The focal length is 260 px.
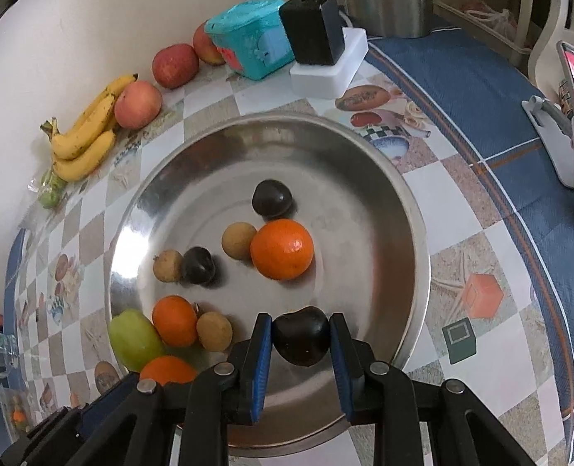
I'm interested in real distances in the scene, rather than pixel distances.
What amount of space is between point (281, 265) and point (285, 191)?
56 millimetres

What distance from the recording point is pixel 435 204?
0.495ft

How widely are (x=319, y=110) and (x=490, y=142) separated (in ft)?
0.512

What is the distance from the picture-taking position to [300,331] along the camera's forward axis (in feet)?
0.354

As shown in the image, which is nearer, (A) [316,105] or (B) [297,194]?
(B) [297,194]

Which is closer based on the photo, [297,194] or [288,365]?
[288,365]

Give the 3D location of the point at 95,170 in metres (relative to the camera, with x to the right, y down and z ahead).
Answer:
(-0.305, -0.107, 0.313)

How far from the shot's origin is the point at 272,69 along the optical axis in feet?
0.822

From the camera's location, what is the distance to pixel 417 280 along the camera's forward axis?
0.109 m

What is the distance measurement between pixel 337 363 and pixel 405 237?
0.073 meters

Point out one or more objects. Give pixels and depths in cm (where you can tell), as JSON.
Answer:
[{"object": "wide steel dish", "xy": [419, 236], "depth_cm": 11.6}, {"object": "dark plum", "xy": [302, 336], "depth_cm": 10.7}, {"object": "stand", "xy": [552, 142]}]

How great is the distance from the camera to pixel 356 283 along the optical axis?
15.0 centimetres

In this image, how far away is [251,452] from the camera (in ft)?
0.320

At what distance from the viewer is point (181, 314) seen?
0.480 feet

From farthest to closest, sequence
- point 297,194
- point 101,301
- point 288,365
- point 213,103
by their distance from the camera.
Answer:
1. point 213,103
2. point 101,301
3. point 297,194
4. point 288,365

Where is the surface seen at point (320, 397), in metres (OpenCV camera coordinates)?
(0.018, 0.094, 0.122)

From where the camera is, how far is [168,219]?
0.690 ft

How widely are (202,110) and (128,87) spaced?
0.133 metres
